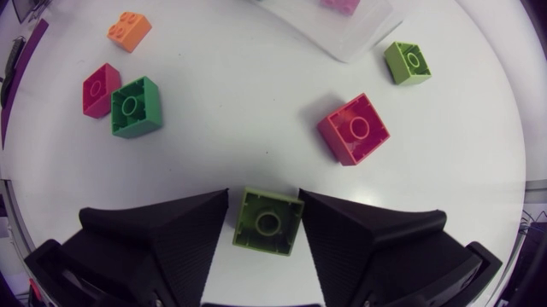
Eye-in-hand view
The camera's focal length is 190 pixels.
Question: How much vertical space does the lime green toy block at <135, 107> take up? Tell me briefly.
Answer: I'd say 2.3 cm.

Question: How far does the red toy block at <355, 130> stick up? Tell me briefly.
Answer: It stands 2.3 cm high.

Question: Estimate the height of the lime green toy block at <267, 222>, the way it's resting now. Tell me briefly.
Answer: It's 1.7 cm tall.

